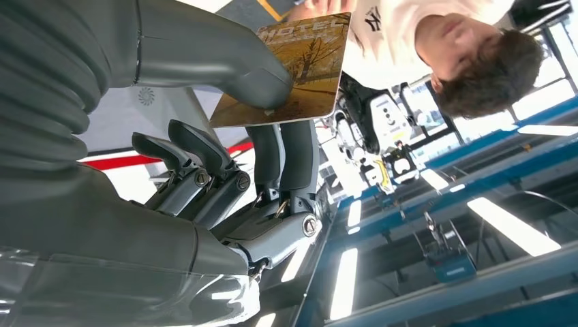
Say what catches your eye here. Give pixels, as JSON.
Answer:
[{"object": "room key", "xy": [294, 67]}]

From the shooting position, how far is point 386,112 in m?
2.16

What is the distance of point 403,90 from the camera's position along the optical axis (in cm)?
228.2

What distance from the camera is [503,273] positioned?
209.5 cm

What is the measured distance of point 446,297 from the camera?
2.26 metres
